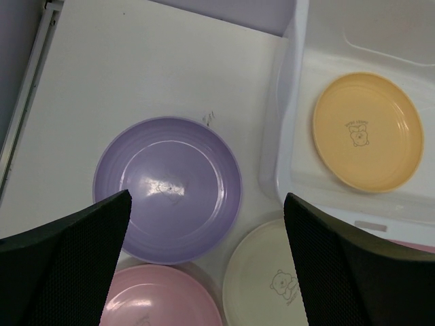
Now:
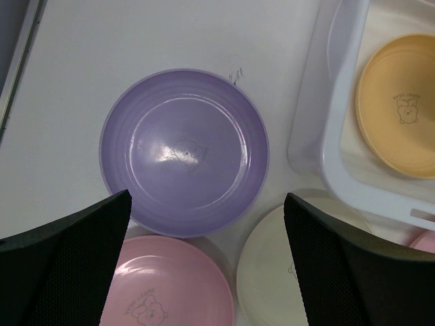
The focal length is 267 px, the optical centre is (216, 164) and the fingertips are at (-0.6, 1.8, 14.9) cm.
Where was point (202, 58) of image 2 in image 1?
[179, 106]
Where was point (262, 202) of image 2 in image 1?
[240, 226]
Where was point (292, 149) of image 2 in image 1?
[262, 177]
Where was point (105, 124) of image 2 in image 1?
[97, 168]
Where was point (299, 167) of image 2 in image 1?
[269, 192]
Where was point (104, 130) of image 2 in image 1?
[96, 174]
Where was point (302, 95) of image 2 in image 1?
[266, 130]
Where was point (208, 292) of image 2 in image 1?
[198, 314]
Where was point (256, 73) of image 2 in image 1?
[226, 114]
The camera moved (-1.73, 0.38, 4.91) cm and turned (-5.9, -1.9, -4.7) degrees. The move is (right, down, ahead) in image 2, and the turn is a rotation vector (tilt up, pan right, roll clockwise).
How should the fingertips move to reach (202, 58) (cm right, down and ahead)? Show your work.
In image 1: (179, 106)
Lens distortion: small
Without the rotation = (179, 106) rotated by (5.9, 1.9, 4.7) degrees = (193, 74)
Shift in y = 74 - 58 = 16 px
Pixels from centre = 74 - 164 = -90 px
Depth = (focal length * move down - pixels from centre * move ahead) / shift = (267 * 0.38 - (-90) * 4.91) / 16 = (101.46 - (-441.9)) / 16 = 543.36 / 16 = 34.0 cm
Right of the camera ≈ -1.7 cm
Down from the camera ≈ -13.6 cm
Offset = (right, down, depth) - fingertips = (-1.7, -13.6, 34.0) - (-0.6, 1.8, 14.9) = (-1.1, -15.4, 19.1) cm
Would the fingertips close on that exact spot? no
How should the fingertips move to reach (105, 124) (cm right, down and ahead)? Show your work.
In image 1: (97, 168)
Lens distortion: small
Without the rotation = (97, 168) rotated by (5.9, 1.9, 4.7) degrees = (108, 131)
Shift in y = 131 - 124 = 7 px, too small to triangulate
Estimated depth ≈ 31.3 cm
Right of the camera = (x - centre x) * depth / focal length = (105 - 216) * 31.3 / 267 = -13.0 cm
Down from the camera = (y - centre y) * depth / focal length = (124 - 164) * 31.3 / 267 = -4.7 cm
Offset = (right, down, depth) - fingertips = (-13.0, -4.7, 31.3) - (-0.6, 1.8, 14.9) = (-12.4, -6.5, 16.4) cm
Would the fingertips close on that exact spot? no
